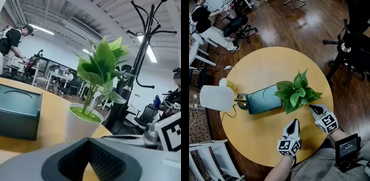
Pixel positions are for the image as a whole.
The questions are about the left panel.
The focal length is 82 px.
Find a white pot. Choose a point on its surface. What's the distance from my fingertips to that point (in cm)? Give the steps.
Where the fingertips would meet: pixel (92, 135), depth ≈ 11.0 cm
White pot: pixel (83, 122), depth ≈ 18.0 cm
Forward = object depth − fingertip depth = 18.0 − 11.0 = 7.0 cm
Right of the fingertips ≈ -1.5 cm
Down from the fingertips ≈ 0.1 cm
Straight-line distance = √(forward² + right² + down²) = √(7.0² + (-1.5)² + 0.1²) = 7.2 cm
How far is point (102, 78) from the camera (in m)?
0.173
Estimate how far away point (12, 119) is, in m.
0.127
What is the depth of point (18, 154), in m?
0.118
